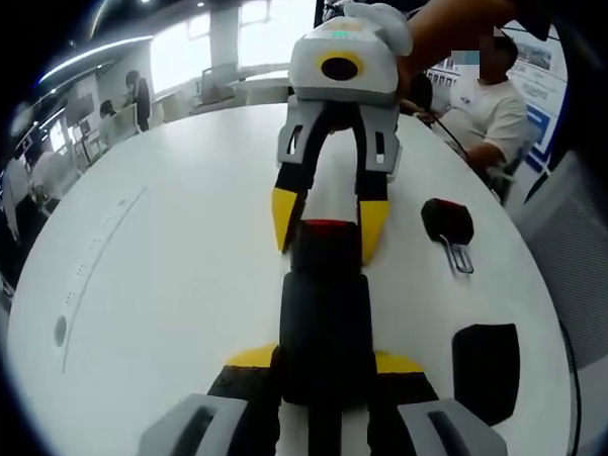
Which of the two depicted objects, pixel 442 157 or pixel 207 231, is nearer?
pixel 207 231

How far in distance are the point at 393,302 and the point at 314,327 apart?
0.262ft

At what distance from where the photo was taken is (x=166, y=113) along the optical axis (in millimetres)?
3082

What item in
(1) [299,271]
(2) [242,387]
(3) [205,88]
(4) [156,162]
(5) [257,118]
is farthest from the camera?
(3) [205,88]

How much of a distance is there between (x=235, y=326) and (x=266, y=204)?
0.442 feet

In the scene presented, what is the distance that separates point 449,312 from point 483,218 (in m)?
0.179

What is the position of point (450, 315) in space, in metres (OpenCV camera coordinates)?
(0.119, 0.069, 0.134)

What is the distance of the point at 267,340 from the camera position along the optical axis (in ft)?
0.423

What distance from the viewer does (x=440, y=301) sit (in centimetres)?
14.5

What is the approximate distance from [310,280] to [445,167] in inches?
14.23

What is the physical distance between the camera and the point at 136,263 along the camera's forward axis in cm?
17.6

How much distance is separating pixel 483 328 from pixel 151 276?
0.928ft

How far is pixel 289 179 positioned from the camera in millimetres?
172

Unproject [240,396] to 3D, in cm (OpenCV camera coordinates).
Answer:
(-2.5, 6.1, 5.9)

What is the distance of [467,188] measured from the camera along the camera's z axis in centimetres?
28.0

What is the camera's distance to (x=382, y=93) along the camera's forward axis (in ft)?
0.430

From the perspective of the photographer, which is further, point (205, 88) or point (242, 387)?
point (205, 88)

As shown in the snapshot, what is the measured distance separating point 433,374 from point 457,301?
0.232 feet

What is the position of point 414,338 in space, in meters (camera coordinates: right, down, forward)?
(0.079, 0.078, 0.125)

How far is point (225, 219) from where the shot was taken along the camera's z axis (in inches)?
8.55

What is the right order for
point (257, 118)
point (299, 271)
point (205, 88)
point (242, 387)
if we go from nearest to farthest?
1. point (242, 387)
2. point (299, 271)
3. point (257, 118)
4. point (205, 88)

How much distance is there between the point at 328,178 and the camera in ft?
0.889

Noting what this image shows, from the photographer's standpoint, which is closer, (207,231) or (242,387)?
(242,387)
